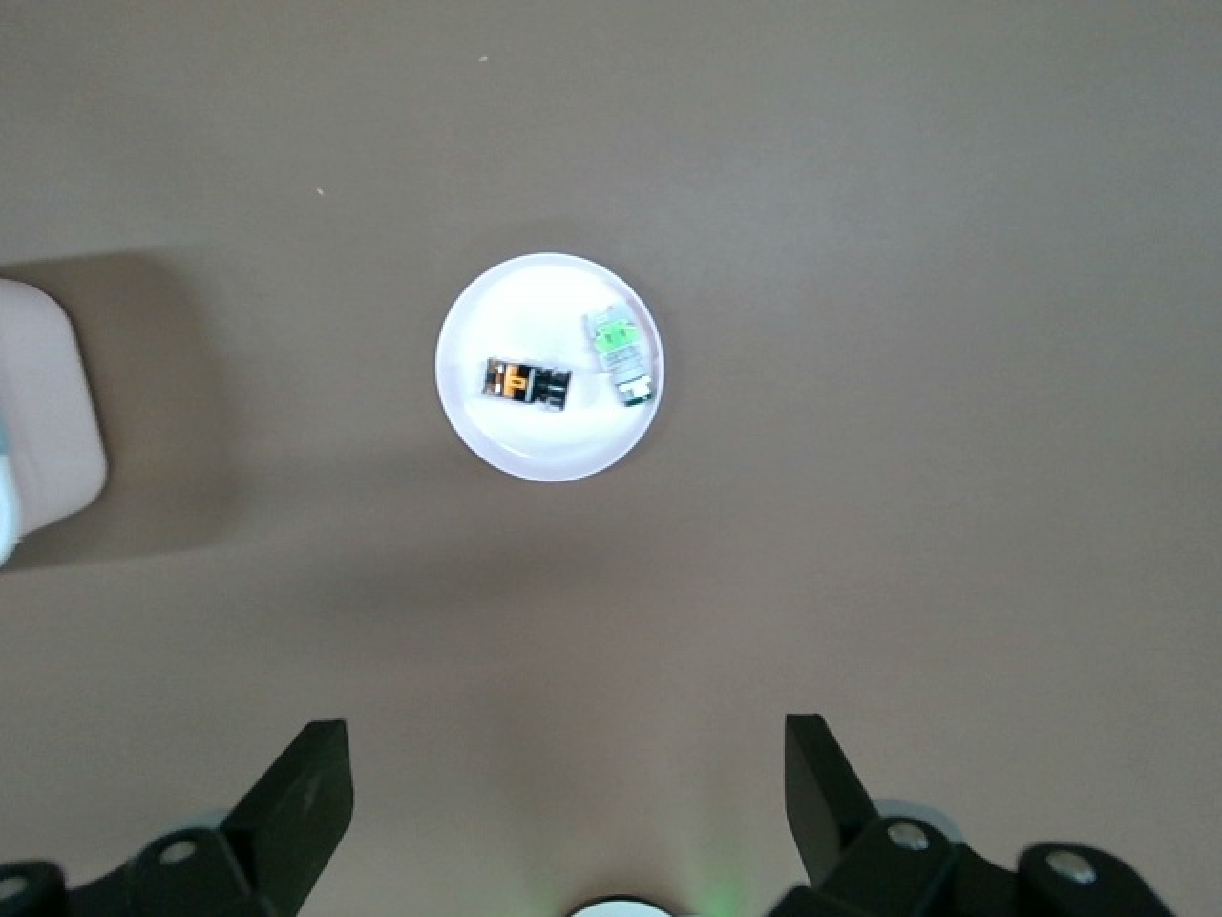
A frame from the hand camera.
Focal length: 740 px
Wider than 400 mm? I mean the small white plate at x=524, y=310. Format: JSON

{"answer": false}

